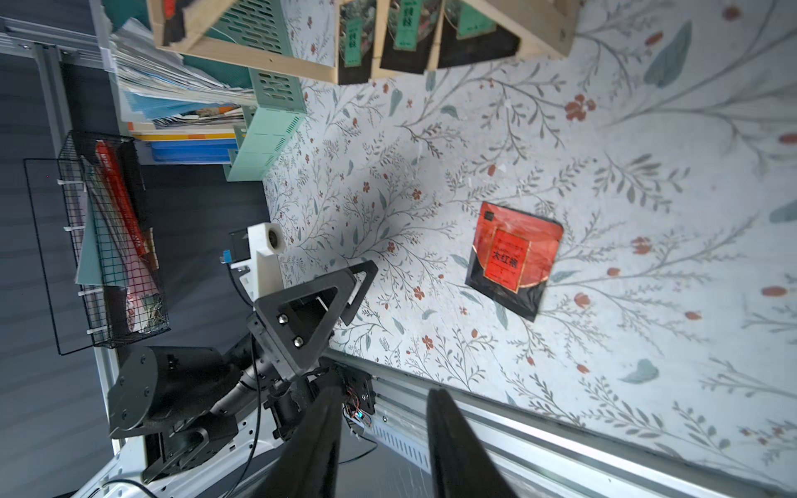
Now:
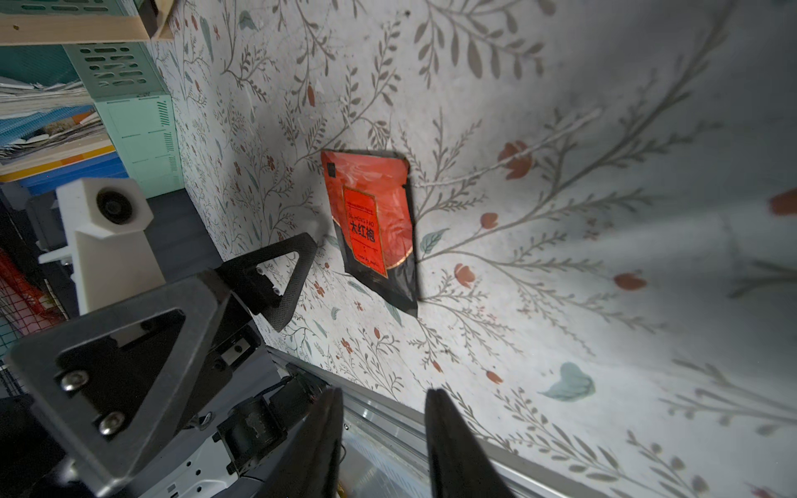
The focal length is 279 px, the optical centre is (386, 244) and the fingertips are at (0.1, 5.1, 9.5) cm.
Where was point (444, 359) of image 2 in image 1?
[540, 355]
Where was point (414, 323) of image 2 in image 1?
[521, 328]
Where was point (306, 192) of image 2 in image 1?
[447, 222]
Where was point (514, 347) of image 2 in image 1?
[607, 348]
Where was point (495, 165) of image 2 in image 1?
[627, 245]
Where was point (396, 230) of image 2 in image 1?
[539, 264]
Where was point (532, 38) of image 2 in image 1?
[667, 197]
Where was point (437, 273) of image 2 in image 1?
[559, 296]
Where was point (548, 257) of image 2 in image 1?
[647, 297]
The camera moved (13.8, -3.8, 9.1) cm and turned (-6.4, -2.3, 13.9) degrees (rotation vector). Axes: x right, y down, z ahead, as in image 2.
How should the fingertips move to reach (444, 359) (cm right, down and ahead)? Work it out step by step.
In image 1: (540, 355)
Lens distortion: small
Corrected for the turn = (540, 355) rotated by (6.4, 2.3, -13.9) degrees = (568, 282)
Shift in x = 568 - 444 = 124 px
Pixels from centre = 568 - 386 = 182 px
Depth = (focal length * move right - pixels from centre * move ahead) / shift = (279 * 13.8 - 182 * 9.1) / 124 = (3850.2 - 1656.2) / 124 = 2194 / 124 = 17.7 cm
Right of the camera ~ 3.7 cm
Down from the camera ~ 6.8 cm
From the fingertips = (right, down, depth) - fingertips = (3.7, 6.8, 17.7) - (0.1, 5.1, 9.5) = (3.6, 1.7, 8.2) cm
If I closed now, would that point be between the fingertips? no
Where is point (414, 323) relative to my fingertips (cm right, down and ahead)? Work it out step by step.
In image 1: (521, 328)
Lens distortion: small
Corrected for the turn = (521, 328) rotated by (6.4, 2.3, -13.9) degrees = (545, 261)
Shift in x = 545 - 414 = 131 px
Pixels from centre = 545 - 386 = 159 px
Depth = (focal length * move right - pixels from centre * move ahead) / shift = (279 * 13.8 - 159 * 9.1) / 131 = (3850.2 - 1446.9) / 131 = 2403.3 / 131 = 18.3 cm
Right of the camera ~ 1.9 cm
Down from the camera ~ 4.9 cm
From the fingertips = (right, down, depth) - fingertips = (1.9, 4.9, 18.3) - (0.1, 5.1, 9.5) = (1.8, -0.2, 8.8) cm
If I closed now, would that point be between the fingertips? no
